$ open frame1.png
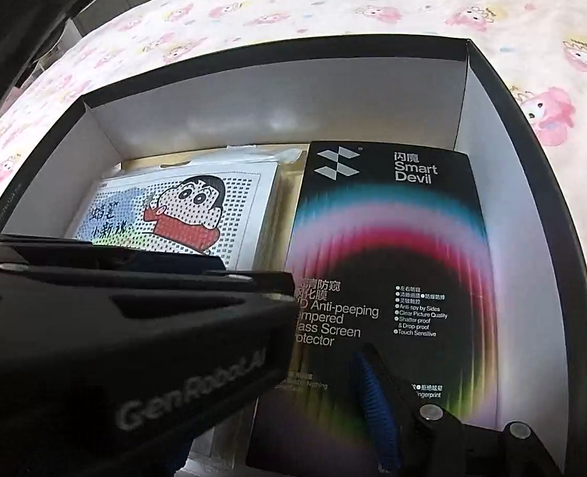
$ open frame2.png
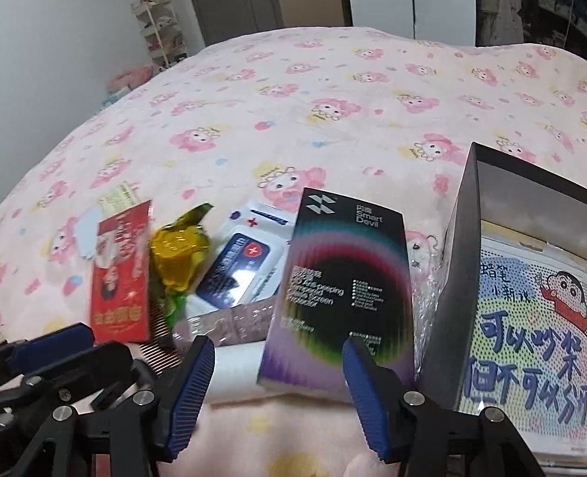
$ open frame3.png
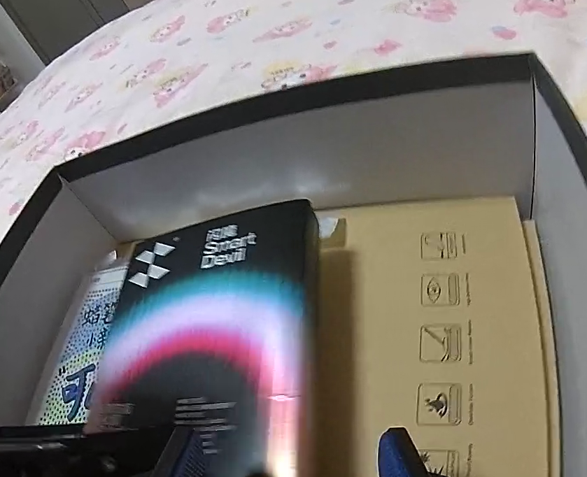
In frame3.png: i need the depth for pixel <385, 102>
0.194 meters from the camera.
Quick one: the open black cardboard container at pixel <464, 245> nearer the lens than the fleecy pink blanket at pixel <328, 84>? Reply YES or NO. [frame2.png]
YES
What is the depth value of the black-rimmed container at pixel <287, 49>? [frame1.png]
0.170 meters or so.
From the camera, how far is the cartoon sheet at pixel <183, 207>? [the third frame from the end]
About 0.188 meters from the camera.
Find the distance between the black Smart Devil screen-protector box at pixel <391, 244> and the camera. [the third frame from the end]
The camera is 0.150 meters from the black Smart Devil screen-protector box at pixel <391, 244>.
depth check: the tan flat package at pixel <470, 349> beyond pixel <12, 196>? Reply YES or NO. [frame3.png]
NO
